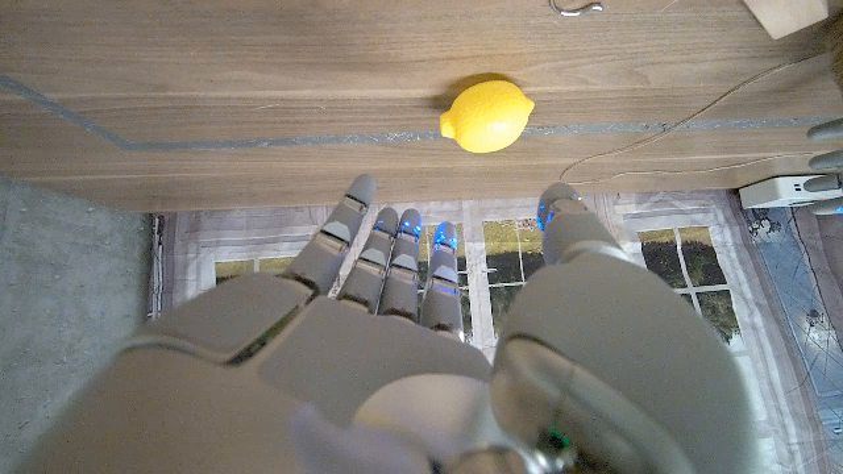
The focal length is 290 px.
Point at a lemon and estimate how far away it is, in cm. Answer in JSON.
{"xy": [488, 115], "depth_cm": 26.3}
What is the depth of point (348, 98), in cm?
29.1
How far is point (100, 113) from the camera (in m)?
0.291
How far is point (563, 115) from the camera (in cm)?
34.3
